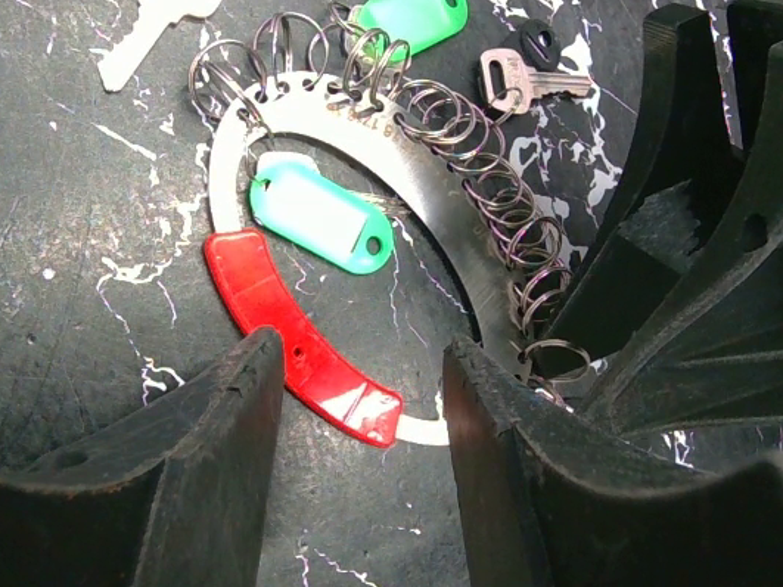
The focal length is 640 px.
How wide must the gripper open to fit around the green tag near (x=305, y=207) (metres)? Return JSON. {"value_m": 0.022}
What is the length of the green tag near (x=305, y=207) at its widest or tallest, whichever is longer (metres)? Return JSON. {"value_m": 0.048}
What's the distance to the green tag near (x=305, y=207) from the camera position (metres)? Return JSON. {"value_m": 0.192}
